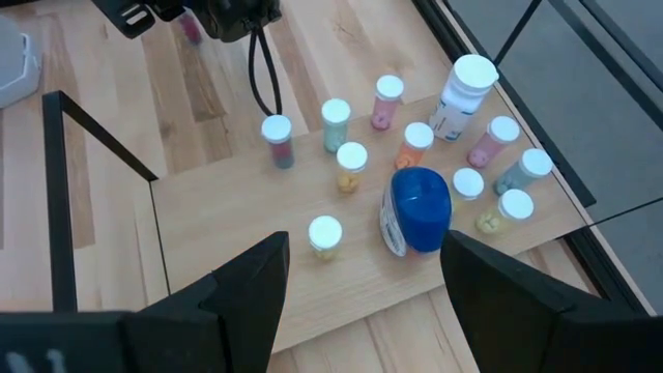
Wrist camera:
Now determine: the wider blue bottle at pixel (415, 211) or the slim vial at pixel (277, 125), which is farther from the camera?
The slim vial
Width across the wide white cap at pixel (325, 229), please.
0.026 m
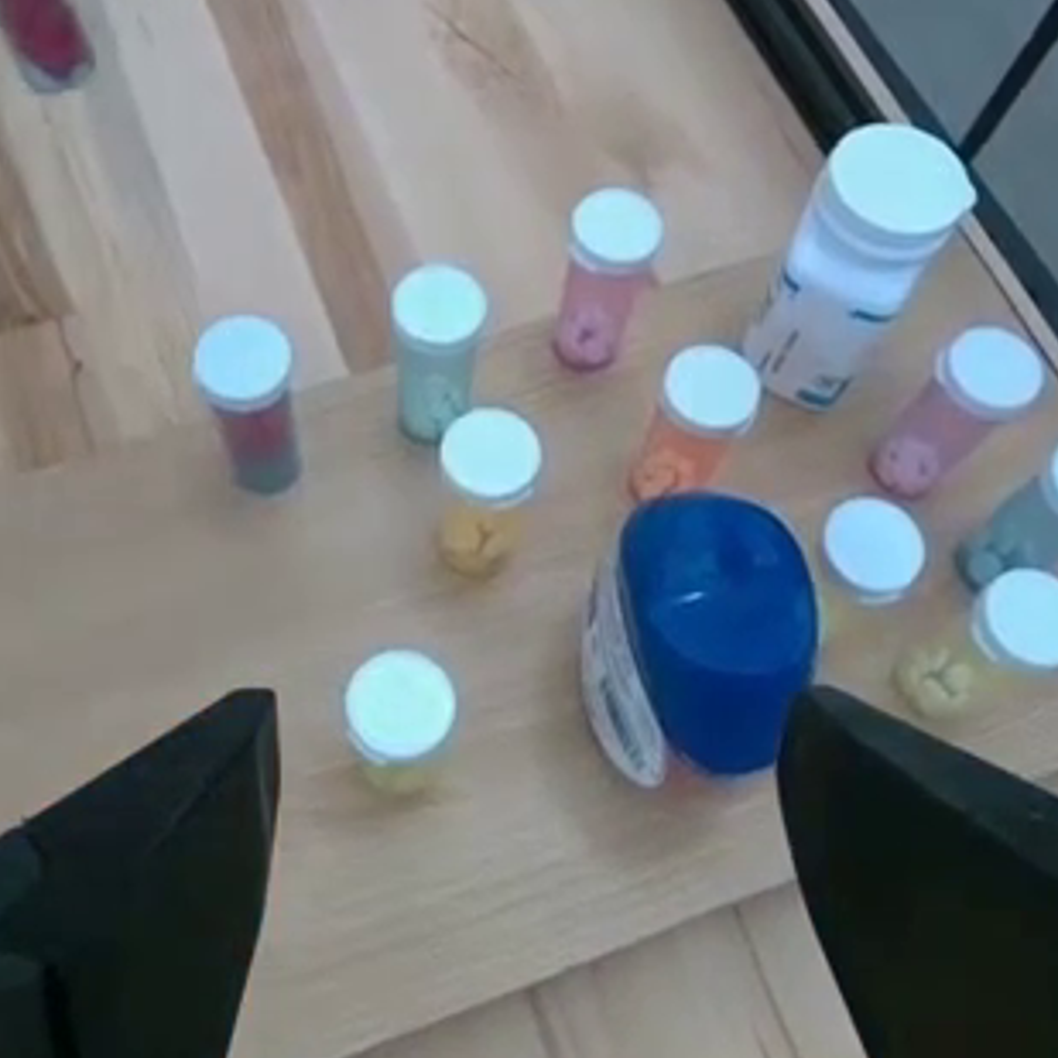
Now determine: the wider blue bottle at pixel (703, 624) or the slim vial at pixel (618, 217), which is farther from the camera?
The slim vial
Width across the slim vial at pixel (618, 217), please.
0.025 m
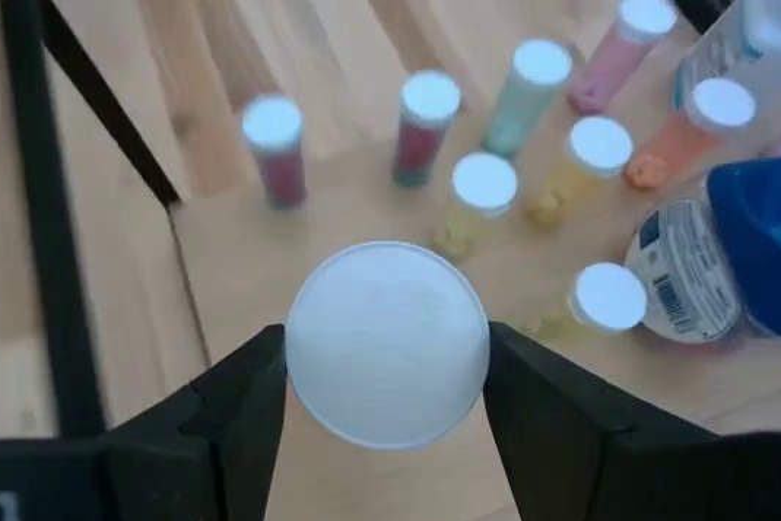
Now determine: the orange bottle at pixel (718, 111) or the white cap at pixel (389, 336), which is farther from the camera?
The orange bottle
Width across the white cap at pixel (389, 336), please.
0.042 m
